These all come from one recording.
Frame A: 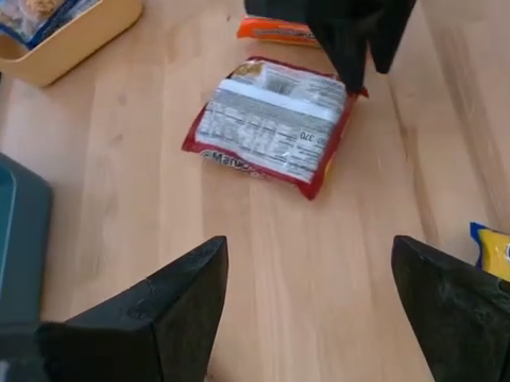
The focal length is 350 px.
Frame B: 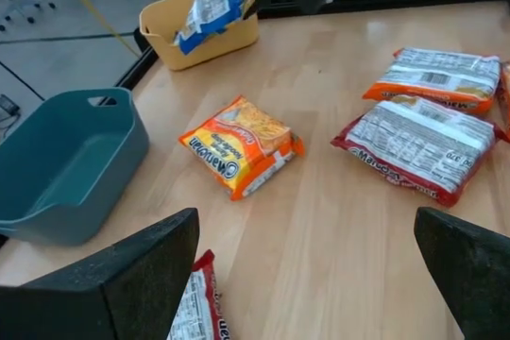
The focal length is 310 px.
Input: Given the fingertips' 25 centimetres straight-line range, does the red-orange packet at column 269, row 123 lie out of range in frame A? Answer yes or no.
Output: No
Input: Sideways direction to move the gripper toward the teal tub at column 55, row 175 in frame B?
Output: Left
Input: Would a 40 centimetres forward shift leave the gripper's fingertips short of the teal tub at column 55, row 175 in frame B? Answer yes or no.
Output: No
